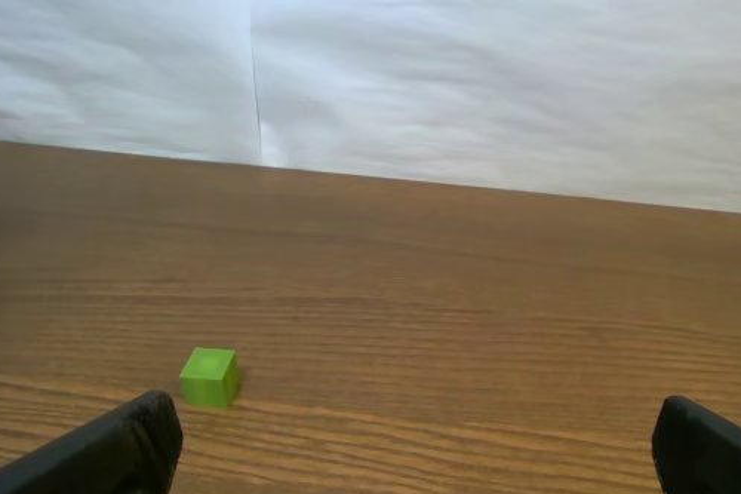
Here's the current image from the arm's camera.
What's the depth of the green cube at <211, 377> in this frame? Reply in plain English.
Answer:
Maybe 29.5cm.
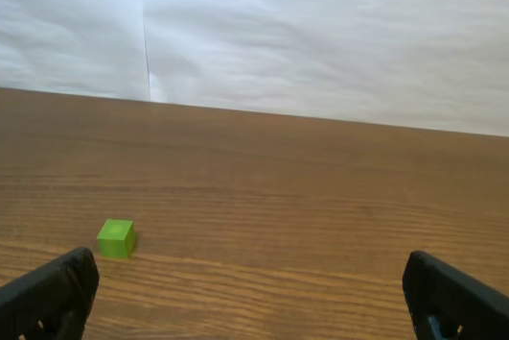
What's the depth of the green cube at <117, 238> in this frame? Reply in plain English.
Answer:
Maybe 29.5cm.
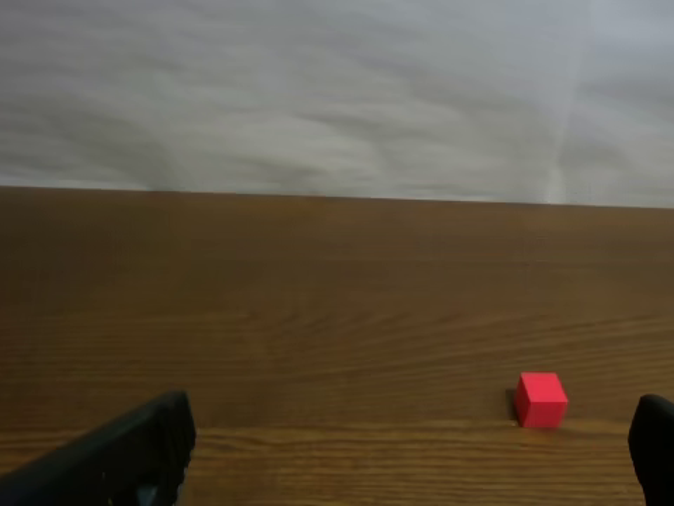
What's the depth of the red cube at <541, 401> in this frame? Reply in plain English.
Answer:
Maybe 30.5cm.
